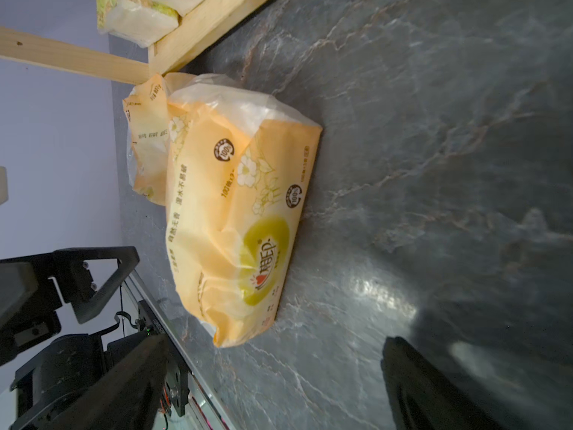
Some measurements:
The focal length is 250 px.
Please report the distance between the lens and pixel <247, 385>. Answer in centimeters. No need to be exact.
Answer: 20 centimeters
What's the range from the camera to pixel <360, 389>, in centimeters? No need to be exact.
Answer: 12 centimeters
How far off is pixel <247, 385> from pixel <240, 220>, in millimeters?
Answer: 144 millimeters
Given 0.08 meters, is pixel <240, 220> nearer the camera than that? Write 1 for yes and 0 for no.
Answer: 0
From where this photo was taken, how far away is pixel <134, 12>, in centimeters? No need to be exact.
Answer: 17 centimeters
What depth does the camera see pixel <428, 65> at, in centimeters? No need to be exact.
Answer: 9 centimeters
